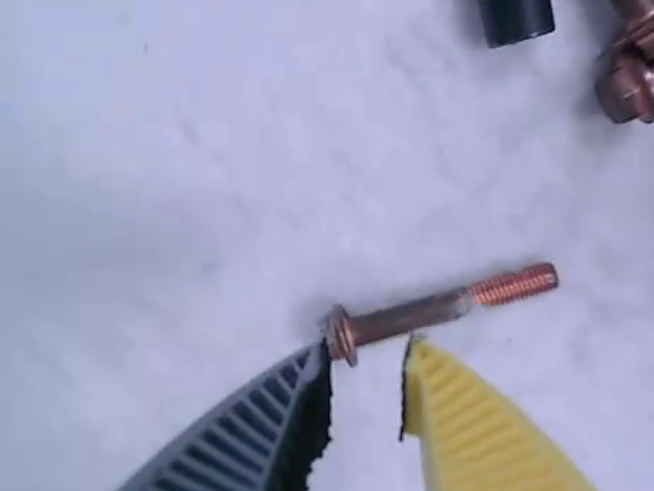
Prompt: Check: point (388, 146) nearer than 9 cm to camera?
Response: No.

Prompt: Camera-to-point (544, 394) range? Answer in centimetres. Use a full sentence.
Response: Point (544, 394) sits 21.7 cm from the camera.

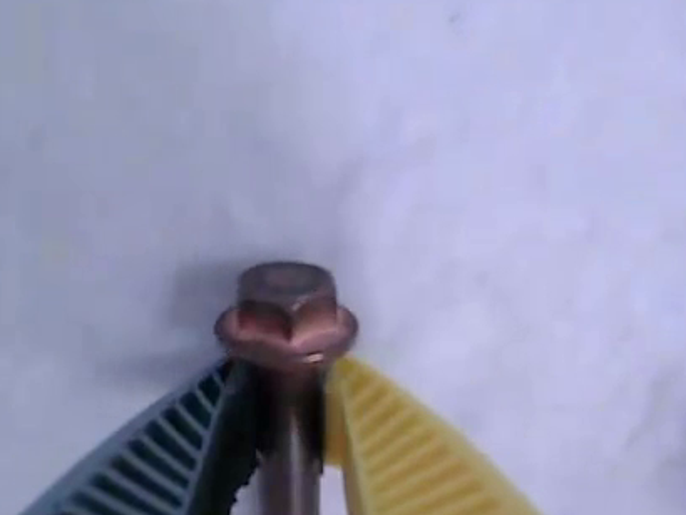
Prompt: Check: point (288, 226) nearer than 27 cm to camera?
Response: Yes.

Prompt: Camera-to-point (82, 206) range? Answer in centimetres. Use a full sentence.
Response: Point (82, 206) sits 11.8 cm from the camera.

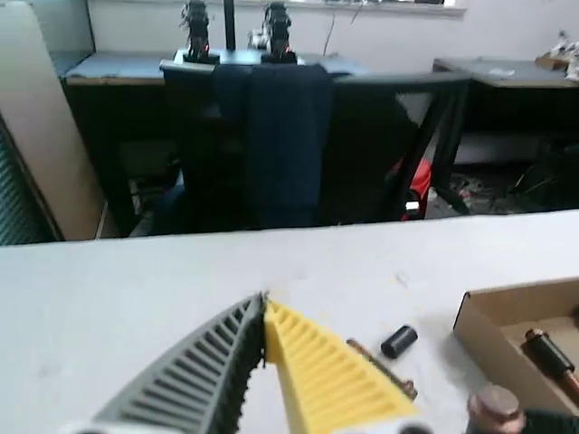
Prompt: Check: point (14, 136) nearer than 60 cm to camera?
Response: No.

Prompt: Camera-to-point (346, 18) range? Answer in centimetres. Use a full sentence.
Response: Point (346, 18) sits 230.7 cm from the camera.

